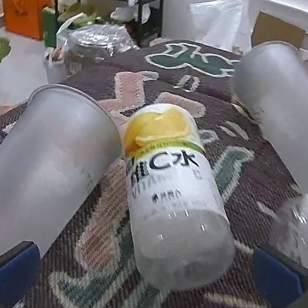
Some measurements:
- Check whether the width of the labelled bottle at [173, 198] is under 0.1 metres. (yes/no)
= yes
- Looking at this photo, what's the depth of the labelled bottle at [173, 198] (m)? Number only.
= 0.216
